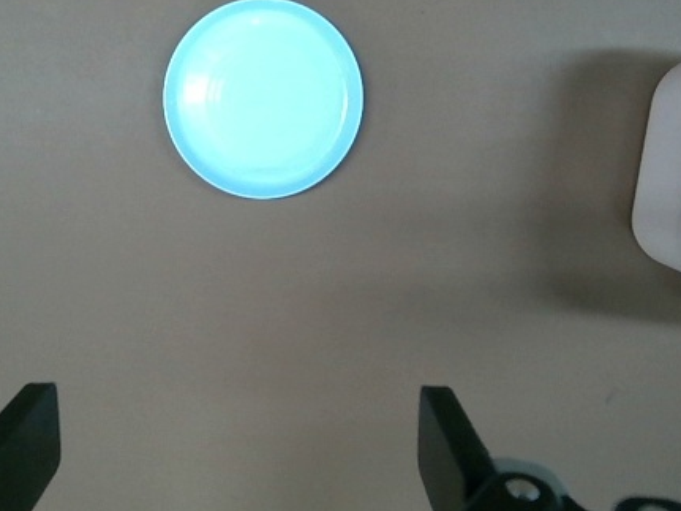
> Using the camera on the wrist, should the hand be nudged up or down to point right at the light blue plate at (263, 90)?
up
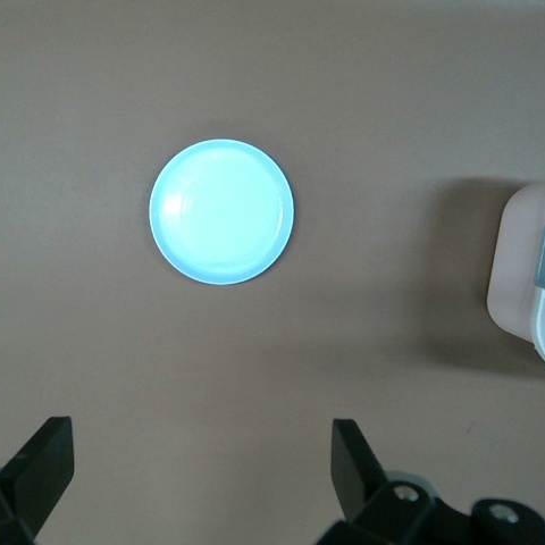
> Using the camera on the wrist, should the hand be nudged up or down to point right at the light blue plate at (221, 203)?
up
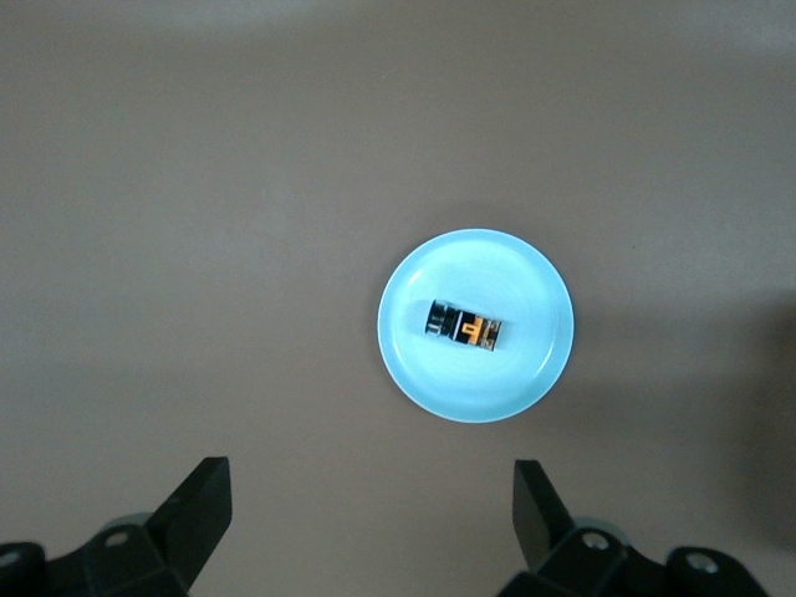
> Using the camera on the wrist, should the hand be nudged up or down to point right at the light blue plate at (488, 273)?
up
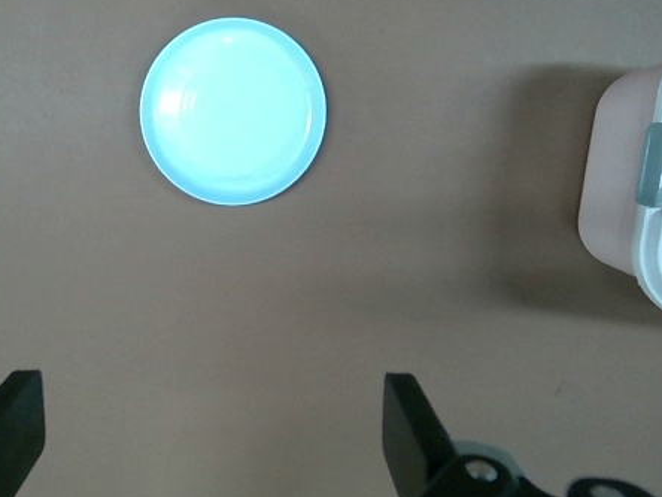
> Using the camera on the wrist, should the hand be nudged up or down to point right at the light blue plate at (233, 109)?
up
